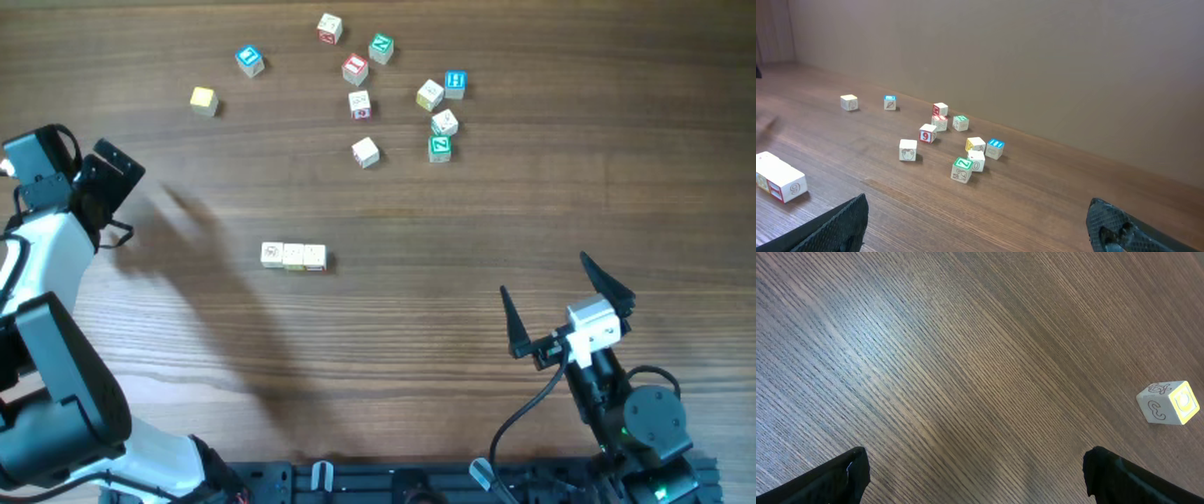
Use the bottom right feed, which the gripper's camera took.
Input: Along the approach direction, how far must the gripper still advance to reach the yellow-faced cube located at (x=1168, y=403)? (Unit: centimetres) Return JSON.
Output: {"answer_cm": 10.2}
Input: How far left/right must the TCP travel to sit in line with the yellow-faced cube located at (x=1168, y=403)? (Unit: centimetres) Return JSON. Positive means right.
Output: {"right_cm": 17.0}
